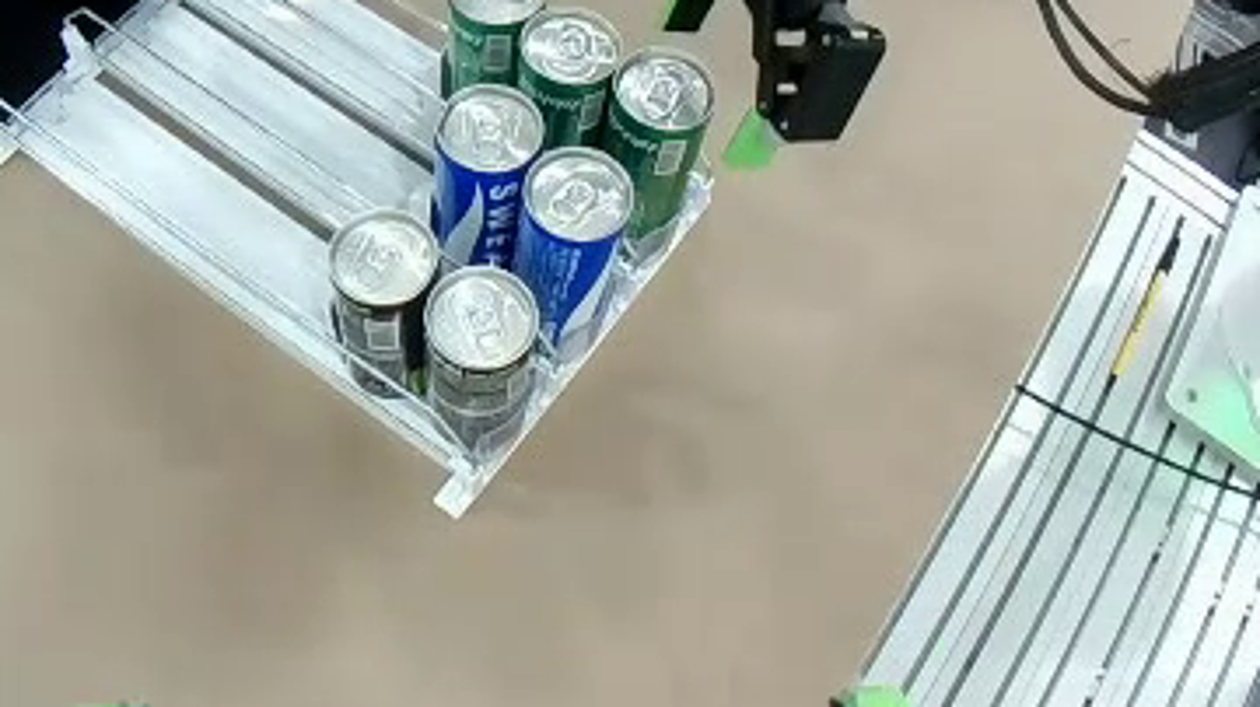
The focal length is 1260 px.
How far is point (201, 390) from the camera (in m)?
0.683
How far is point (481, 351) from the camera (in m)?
0.568
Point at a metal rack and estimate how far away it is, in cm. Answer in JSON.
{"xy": [260, 106], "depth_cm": 76.0}
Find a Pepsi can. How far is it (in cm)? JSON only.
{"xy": [495, 127], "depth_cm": 59.8}
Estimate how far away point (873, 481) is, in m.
0.681
